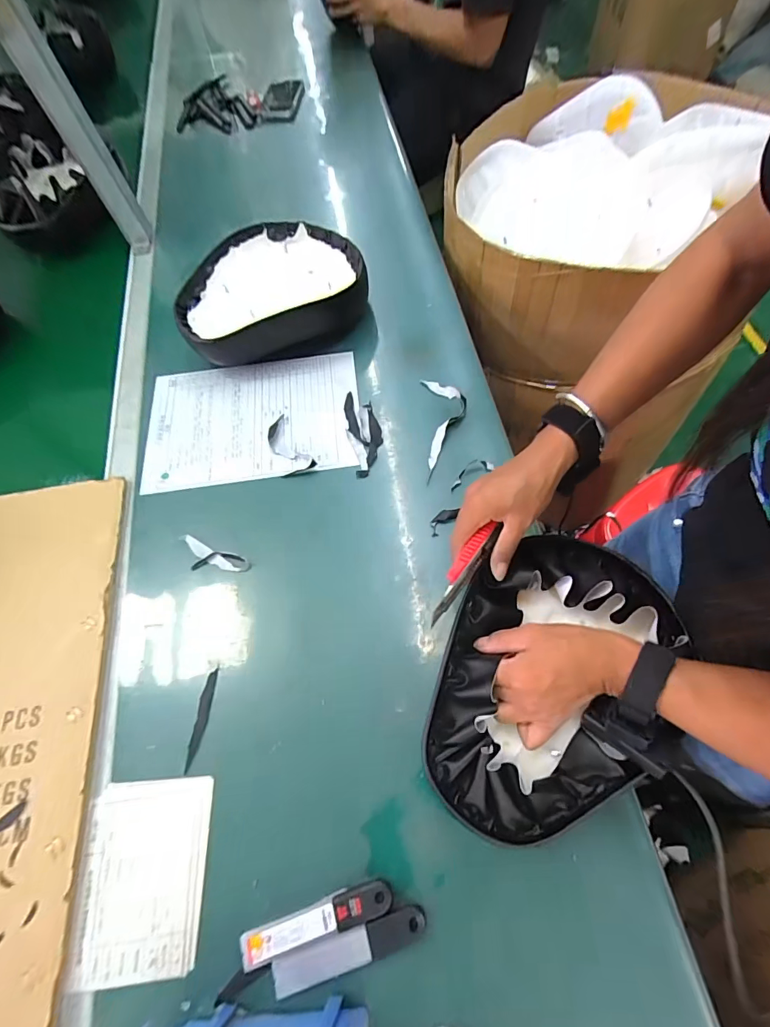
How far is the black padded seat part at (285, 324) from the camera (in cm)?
65.5
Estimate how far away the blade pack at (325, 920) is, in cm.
36.6
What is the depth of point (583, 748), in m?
0.366
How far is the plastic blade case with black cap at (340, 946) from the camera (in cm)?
35.9
